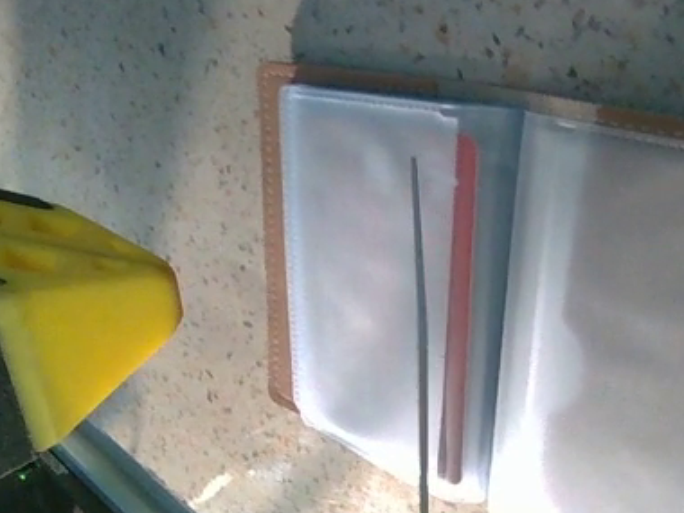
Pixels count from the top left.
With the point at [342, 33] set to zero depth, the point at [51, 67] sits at 0.119 m.
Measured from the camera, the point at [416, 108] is 0.148 m away.
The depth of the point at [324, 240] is 0.179 m.
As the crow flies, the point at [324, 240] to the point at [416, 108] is 0.045 m.
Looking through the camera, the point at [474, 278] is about 0.147 m away.
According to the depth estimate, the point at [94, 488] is 0.393 m from the camera.
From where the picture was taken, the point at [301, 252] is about 0.189 m away.
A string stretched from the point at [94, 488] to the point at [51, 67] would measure 0.224 m.
